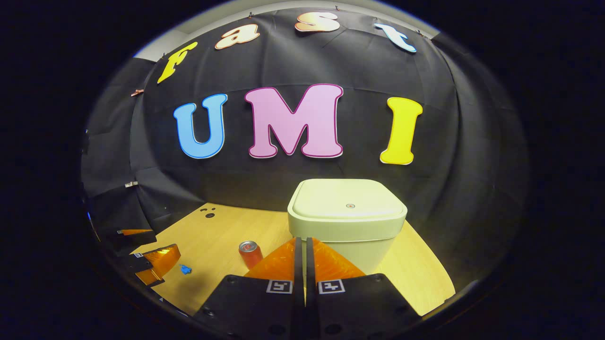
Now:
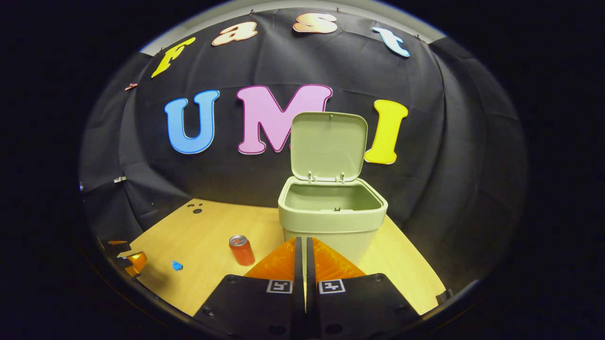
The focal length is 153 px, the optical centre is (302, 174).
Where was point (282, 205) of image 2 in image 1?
[292, 208]
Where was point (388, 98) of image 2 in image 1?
[401, 95]
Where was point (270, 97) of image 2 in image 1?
[278, 98]
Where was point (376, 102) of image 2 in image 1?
[389, 99]
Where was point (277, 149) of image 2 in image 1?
[289, 152]
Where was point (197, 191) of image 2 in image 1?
[210, 196]
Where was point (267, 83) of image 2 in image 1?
[274, 85]
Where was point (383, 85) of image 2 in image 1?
[394, 82]
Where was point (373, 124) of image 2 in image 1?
[387, 123]
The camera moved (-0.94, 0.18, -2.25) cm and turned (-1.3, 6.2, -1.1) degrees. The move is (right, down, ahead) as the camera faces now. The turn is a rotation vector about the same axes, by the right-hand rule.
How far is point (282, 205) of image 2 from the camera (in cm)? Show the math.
In image 1: (292, 208)
Lens distortion: small
Corrected for the turn = (292, 208) rotated by (1.3, -6.2, 1.1) degrees = (275, 204)
Disparity in x = 275 − 282 = -7 px, too small to triangulate
Depth ≈ 24.2 cm
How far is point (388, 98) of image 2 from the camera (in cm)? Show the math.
In image 1: (401, 95)
Lens distortion: too large to triangulate
Depth ≈ 45.2 cm
